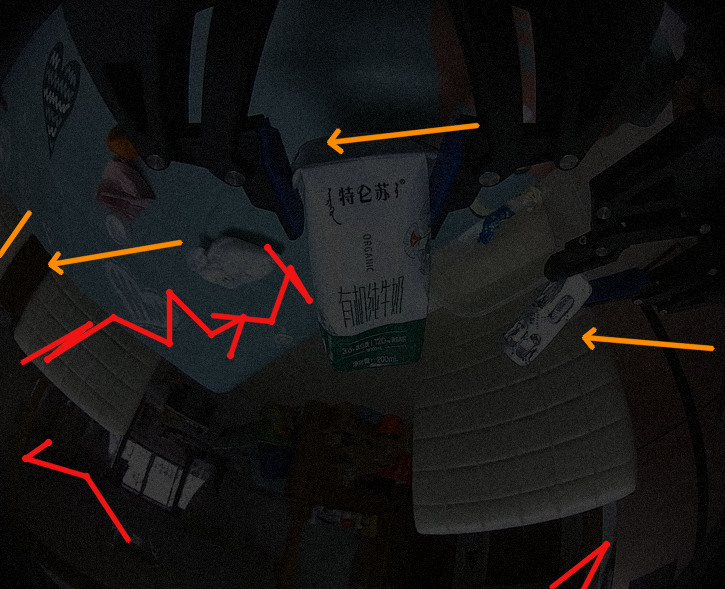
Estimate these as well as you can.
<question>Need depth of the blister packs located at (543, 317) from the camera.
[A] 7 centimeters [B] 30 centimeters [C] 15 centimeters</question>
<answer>C</answer>
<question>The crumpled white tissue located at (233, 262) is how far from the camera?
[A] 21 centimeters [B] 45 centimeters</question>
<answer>A</answer>
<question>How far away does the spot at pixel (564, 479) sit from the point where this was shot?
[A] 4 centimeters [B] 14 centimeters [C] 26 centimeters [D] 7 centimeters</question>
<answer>C</answer>
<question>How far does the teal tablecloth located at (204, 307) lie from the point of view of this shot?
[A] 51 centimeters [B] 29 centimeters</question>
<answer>B</answer>
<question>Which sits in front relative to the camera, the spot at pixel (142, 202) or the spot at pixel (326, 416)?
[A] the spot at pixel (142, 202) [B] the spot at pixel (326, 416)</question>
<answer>A</answer>
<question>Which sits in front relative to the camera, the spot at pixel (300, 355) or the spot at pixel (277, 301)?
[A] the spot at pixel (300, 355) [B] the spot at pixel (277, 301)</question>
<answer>B</answer>
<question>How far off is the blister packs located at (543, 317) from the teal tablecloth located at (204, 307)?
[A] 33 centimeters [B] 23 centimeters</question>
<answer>A</answer>
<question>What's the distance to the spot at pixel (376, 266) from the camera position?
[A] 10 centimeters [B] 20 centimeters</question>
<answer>A</answer>
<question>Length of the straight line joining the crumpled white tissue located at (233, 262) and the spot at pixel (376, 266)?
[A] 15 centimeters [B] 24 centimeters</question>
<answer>A</answer>
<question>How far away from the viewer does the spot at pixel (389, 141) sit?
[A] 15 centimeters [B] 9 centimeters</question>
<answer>B</answer>
